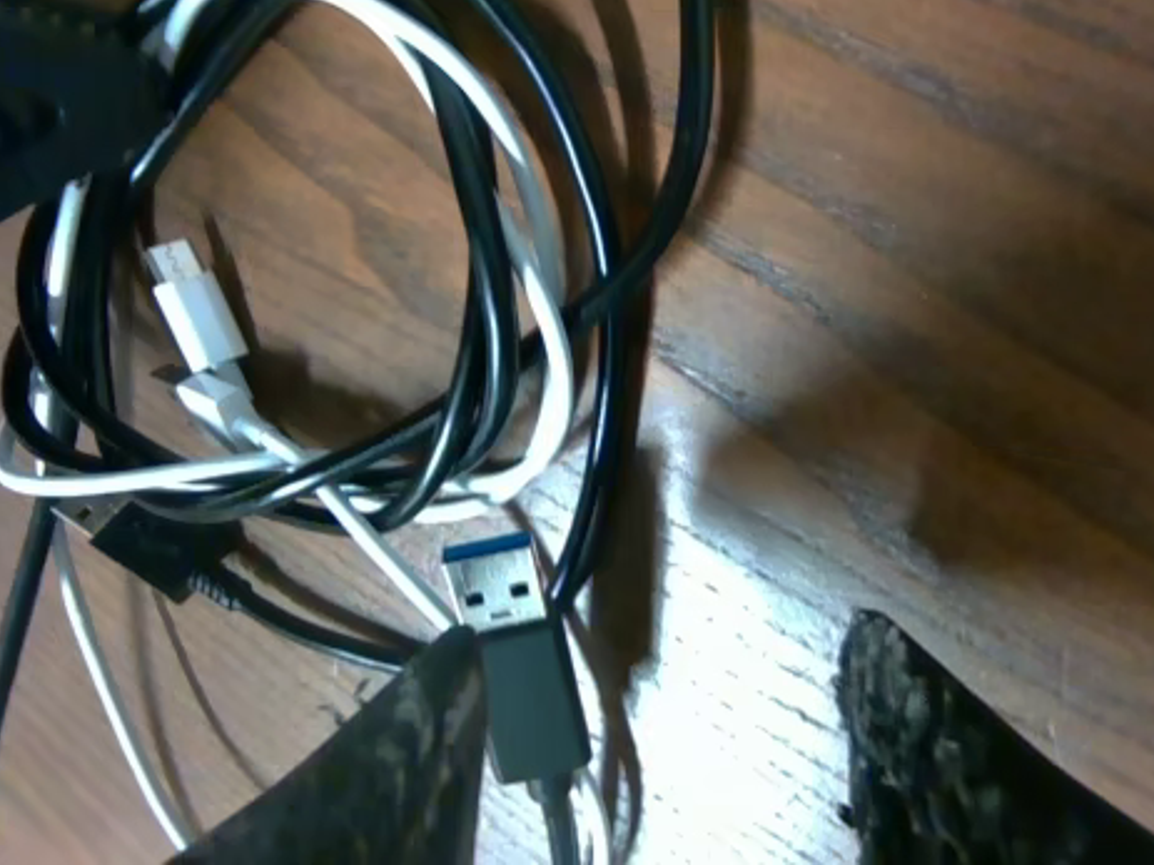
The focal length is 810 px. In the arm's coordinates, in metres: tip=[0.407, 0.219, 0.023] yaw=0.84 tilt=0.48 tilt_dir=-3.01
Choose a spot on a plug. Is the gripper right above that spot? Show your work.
Plug: at (539, 749)
Spot straight below the gripper: (717, 621)
Error right in the picture ≈ -0.019 m
Error up in the picture ≈ -0.015 m
Picture right, in the arm's axes = (cos(yaw), sin(yaw)) = (cos(0.84), sin(0.84)) = (0.667, 0.745)
Picture up, in the arm's axes = (-sin(yaw), cos(yaw)) = (-0.745, 0.667)
Move = error right × picture right + error up × picture up = -0.019 × (0.667, 0.745) + (-0.015) × (-0.745, 0.667) = (-0.001, -0.024) m
Target = tip + move = (0.407, 0.219) + (-0.001, -0.024) = (0.406, 0.195) m
Length of the move = √((-0.001)² + (-0.024)²) = 0.024 m
Lined up (within 0.02 m)? 0.024 ≥ 0.02, so no
